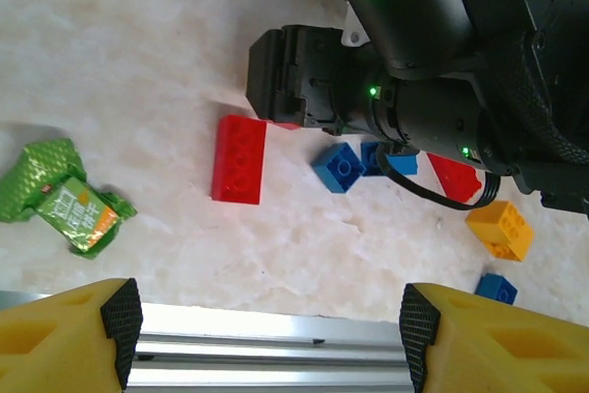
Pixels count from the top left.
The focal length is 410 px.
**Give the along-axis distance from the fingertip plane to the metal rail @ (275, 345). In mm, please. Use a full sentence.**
The axial distance from the jaws to the metal rail @ (275, 345) is 159 millimeters.

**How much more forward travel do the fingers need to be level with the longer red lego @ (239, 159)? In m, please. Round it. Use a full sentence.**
The forward distance from the fingertips along the tool axis to the longer red lego @ (239, 159) is 0.20 meters.

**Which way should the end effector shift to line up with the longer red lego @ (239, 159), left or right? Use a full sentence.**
For alignment with the longer red lego @ (239, 159), the direction of travel is left.

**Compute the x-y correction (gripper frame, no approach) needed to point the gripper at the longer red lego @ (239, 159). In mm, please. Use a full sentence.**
It's 24 millimeters to the left and 66 millimeters down in the gripper's frame.

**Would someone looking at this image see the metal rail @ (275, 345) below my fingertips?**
Yes.

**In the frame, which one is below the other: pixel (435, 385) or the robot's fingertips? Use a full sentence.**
In the frame, pixel (435, 385) is below the robot's fingertips.

